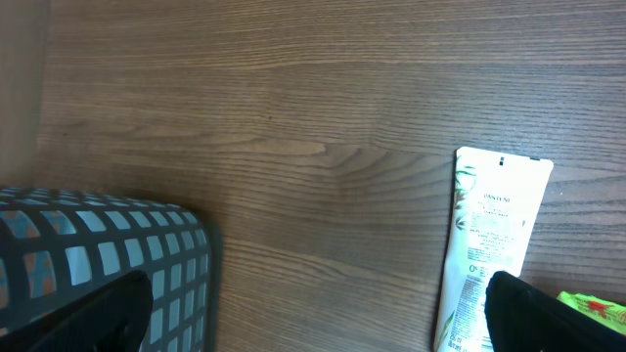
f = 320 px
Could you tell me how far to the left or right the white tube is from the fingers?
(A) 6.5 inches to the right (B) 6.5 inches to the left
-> A
